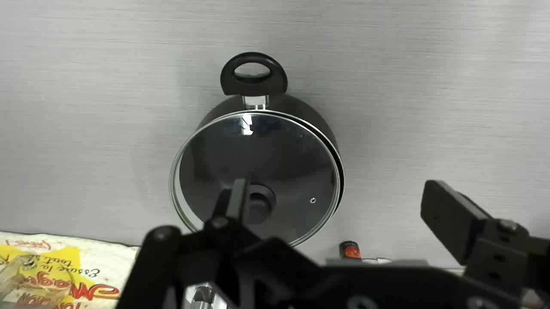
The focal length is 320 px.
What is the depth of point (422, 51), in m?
0.452
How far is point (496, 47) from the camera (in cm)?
44.3
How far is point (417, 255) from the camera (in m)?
0.672
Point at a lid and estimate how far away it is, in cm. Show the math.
Location: (255, 146)
Endpoints: (174, 163), (339, 186)
Size in the image = √((339 − 174)² + (186 − 163)²) = 167 px
Actual size ≈ 23.5 cm
Distance = focal length × actual size / size in the image = 320 × 23.5 / 167 = 45.0 cm
